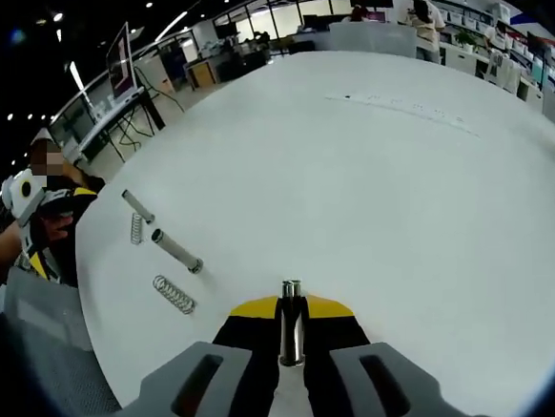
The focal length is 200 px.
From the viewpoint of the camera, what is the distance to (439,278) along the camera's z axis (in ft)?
0.36

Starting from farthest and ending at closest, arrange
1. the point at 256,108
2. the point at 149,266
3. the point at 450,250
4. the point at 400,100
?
the point at 256,108 → the point at 400,100 → the point at 149,266 → the point at 450,250

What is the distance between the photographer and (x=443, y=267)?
0.11 meters

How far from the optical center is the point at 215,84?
12.689ft

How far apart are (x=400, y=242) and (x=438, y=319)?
7.1 cm

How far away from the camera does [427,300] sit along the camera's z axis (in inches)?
4.14

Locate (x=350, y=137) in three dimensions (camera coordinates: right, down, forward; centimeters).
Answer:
(9.5, -9.3, 24.3)

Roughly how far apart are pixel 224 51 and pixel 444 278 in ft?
16.69

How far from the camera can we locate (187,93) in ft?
13.33

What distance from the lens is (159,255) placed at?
7.91 inches

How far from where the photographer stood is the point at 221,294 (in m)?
0.15

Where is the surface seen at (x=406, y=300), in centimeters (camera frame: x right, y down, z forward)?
(9.2, 6.6, 11.2)

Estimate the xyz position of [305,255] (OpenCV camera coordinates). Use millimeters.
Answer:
(23, 38, 159)

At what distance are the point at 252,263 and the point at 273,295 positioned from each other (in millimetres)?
34

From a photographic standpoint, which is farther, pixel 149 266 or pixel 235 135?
pixel 235 135

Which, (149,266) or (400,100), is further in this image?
(400,100)

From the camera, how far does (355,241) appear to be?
154mm

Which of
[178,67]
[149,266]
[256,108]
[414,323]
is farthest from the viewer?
[178,67]

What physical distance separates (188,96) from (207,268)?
4.97m

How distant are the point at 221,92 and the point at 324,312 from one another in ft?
2.31

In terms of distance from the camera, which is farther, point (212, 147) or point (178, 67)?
point (178, 67)

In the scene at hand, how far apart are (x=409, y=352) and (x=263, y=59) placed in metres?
5.09

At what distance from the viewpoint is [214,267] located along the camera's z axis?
0.17 m
